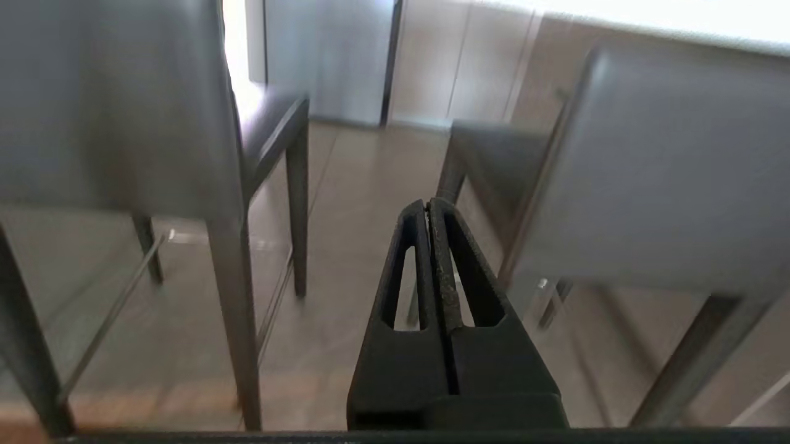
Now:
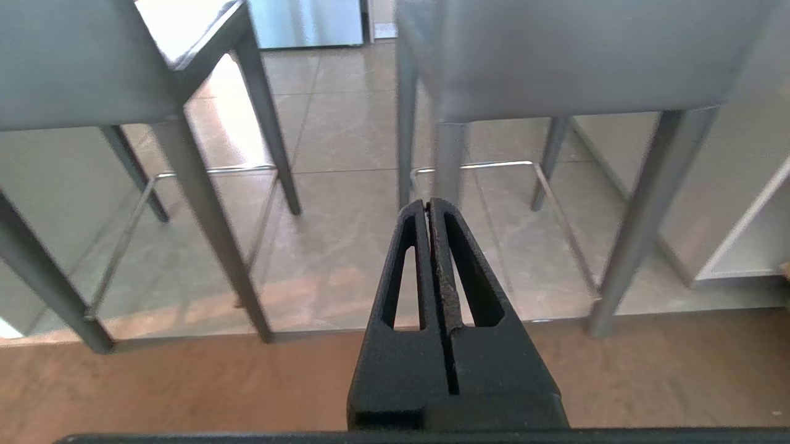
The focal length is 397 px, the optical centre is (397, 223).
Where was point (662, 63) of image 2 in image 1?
[736, 259]
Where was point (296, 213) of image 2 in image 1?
[300, 295]
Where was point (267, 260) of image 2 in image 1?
[266, 346]
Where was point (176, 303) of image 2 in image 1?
[157, 385]
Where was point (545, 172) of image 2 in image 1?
[560, 292]
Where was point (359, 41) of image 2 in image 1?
[376, 120]
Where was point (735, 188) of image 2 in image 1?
[759, 357]
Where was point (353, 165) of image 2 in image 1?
[362, 251]
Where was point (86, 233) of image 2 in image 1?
[69, 286]
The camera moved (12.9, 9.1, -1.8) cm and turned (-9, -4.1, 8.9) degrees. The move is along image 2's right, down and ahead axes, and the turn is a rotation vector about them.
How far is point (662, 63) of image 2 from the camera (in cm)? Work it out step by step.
Same point in image 1: (736, 259)
Lens distortion: small
Without the rotation = (736, 259) rotated by (9, 4.1, -8.9) degrees = (788, 138)
Parallax in x = 788 − 662 = 126 px
Pixels from centre = 788 − 397 = 391 px
Depth = (focal length × move right − pixels from centre × move ahead) / parallax = (397 × 12.9 − 391 × (-1.8)) / 126 = (5121.3 − (-703.8)) / 126 = 5825.1 / 126 = 46.2 cm
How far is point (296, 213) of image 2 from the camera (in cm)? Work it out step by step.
Same point in image 1: (300, 295)
Lens distortion: small
Without the rotation = (300, 295) rotated by (9, 4.1, -8.9) degrees = (338, 243)
Parallax in x = 338 − 296 = 42 px
Pixels from centre = 338 − 397 = -59 px
Depth = (focal length × move right − pixels from centre × move ahead) / parallax = (397 × 12.9 − (-59) × (-1.8)) / 42 = (5121.3 − 106.2) / 42 = 5015.1 / 42 = 119.4 cm
